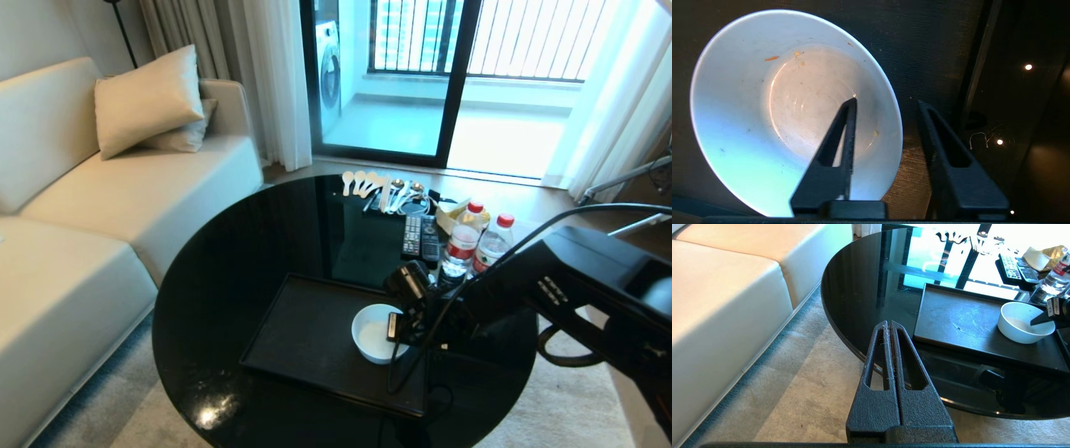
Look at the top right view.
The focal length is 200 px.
point (807, 72) camera depth = 151 millimetres.
camera range to point (810, 75) = 151 millimetres.
distance from point (807, 72) to point (810, 75) = 3 millimetres.
